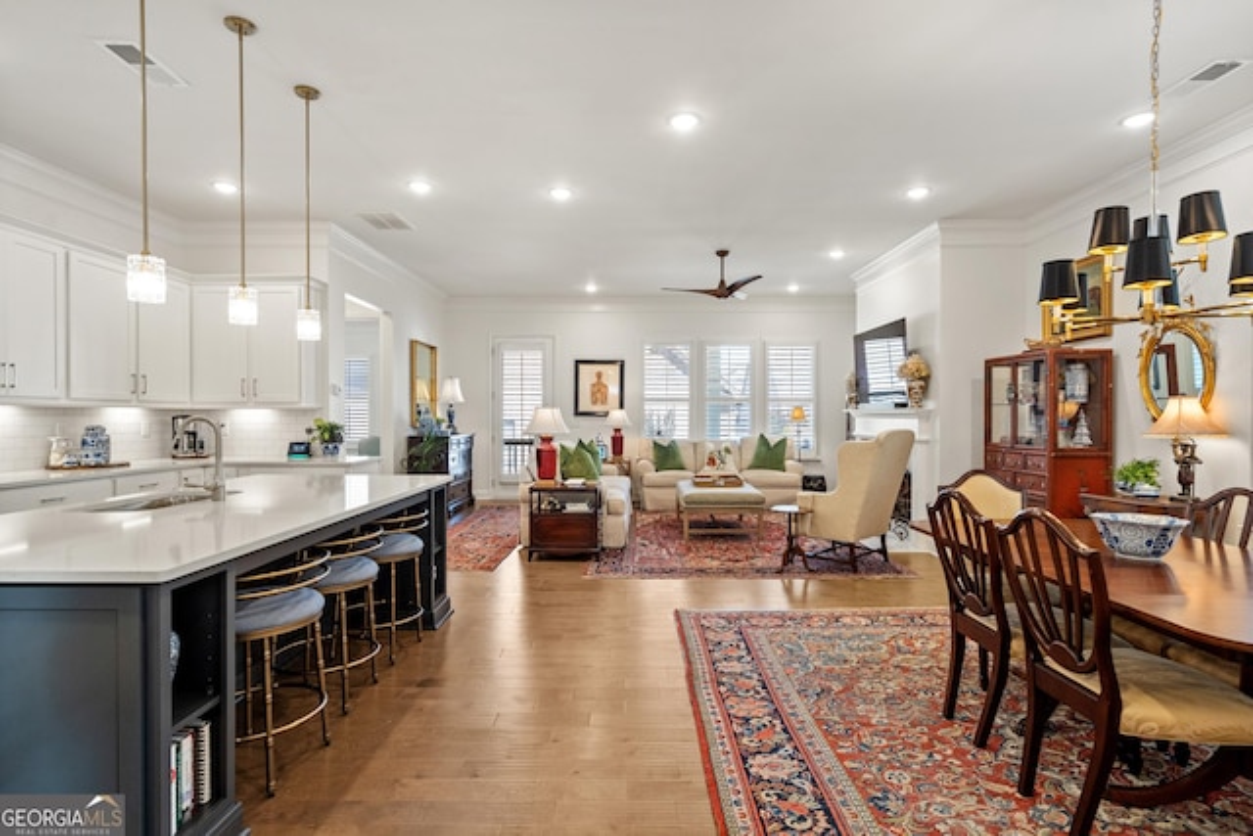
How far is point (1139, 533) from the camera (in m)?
2.299
